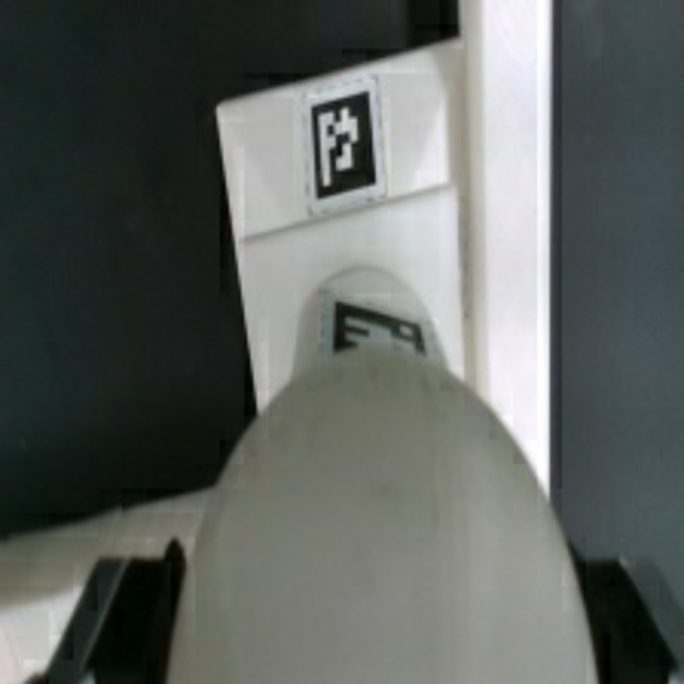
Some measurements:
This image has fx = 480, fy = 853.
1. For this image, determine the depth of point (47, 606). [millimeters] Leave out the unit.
193
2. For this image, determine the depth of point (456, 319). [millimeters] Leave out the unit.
132
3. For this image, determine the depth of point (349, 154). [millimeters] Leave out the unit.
167
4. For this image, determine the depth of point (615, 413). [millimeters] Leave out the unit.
208
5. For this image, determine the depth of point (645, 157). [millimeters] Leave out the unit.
187
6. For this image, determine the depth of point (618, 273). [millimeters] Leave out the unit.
196
